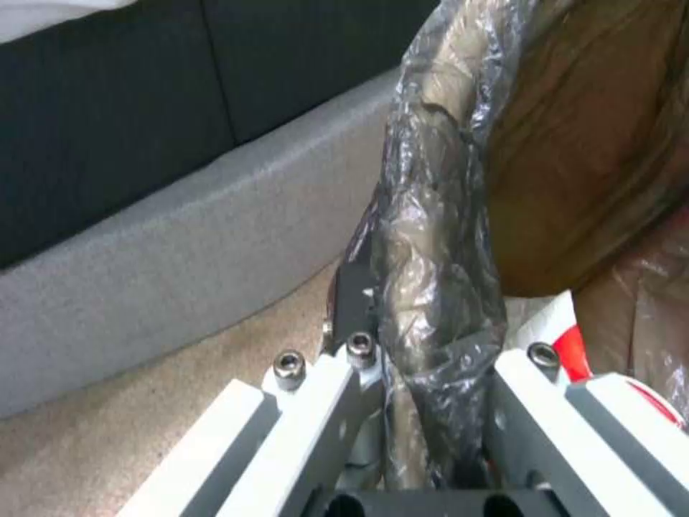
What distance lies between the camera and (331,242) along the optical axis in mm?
517

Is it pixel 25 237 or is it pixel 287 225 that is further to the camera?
pixel 287 225

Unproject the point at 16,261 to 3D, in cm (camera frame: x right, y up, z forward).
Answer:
(-29.0, 0.3, 31.2)

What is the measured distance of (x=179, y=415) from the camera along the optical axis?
1.373 feet

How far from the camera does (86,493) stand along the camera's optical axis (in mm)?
377

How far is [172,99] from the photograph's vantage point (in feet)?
1.046

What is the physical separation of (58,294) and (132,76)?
0.592ft

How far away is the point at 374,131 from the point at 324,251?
5.66 inches

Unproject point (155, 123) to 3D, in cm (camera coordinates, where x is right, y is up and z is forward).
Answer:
(-17.1, 9.6, 32.0)

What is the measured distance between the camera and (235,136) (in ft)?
1.244

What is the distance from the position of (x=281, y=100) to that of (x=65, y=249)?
0.236 m

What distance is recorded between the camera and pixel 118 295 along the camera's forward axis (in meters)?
0.376

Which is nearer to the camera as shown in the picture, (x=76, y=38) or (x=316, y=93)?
(x=76, y=38)

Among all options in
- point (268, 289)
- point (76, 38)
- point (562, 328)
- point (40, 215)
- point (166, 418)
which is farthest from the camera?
point (268, 289)

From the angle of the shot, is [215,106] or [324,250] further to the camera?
[324,250]

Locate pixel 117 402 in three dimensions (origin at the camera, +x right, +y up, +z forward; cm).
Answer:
(-27.6, -12.5, 43.0)

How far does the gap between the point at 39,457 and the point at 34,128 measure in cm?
29.2

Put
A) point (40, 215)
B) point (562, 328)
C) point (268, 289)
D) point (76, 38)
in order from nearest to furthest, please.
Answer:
point (562, 328) < point (76, 38) < point (40, 215) < point (268, 289)

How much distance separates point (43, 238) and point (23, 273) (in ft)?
0.099

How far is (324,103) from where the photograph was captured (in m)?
0.433

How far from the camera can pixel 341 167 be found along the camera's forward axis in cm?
46.3

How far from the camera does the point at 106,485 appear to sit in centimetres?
38.0

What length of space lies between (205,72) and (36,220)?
0.174 meters
